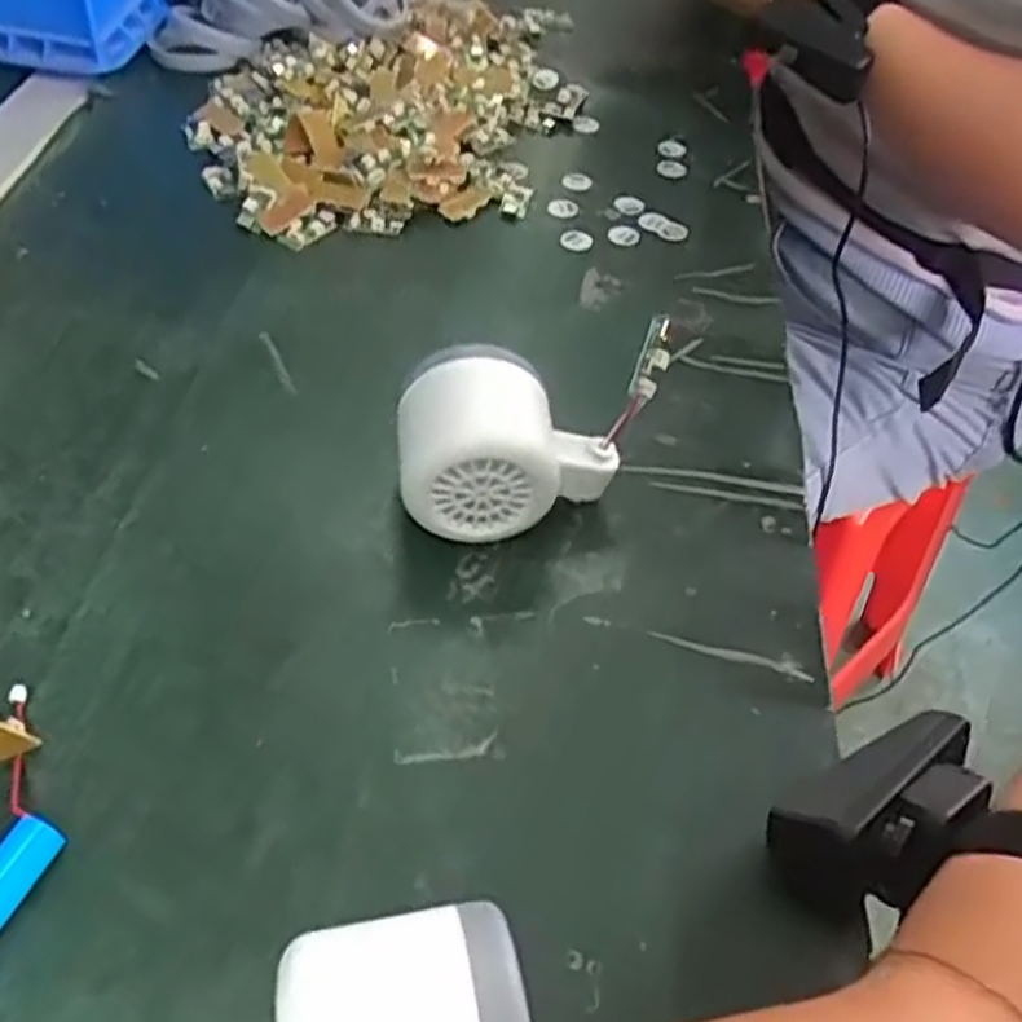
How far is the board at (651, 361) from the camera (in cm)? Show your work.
Edge pixels: (661, 313), (633, 397)
True size ≈ 3.4 cm
Apparent size = √((661 - 633)² + (397 - 313)²) = 89 px
Focal length ≈ 960 px
Depth = focal length · true size / apparent size = 960 · 3.4 / 89 = 36.7 cm
